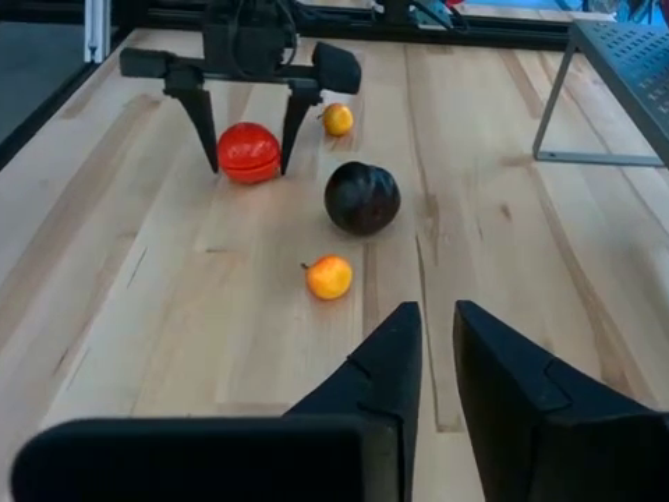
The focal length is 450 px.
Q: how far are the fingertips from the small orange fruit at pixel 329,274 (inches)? About 8.4 in straight-line.
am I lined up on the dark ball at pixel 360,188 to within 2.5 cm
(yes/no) no
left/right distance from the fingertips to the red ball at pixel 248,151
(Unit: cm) 14.1 cm left to line up with the red ball at pixel 248,151.
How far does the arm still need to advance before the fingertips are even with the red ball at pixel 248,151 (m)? Approx. 0.293 m.
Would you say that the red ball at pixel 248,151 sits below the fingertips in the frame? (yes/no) No.
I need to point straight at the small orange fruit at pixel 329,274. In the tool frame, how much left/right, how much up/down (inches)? To center the small orange fruit at pixel 329,274 on the tool axis, the gripper moves 2.4 in left and 2.7 in down.
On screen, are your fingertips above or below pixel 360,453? The fingertips appear above pixel 360,453 in the shot.
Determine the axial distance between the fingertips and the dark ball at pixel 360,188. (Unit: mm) The dark ball at pixel 360,188: 240 mm.
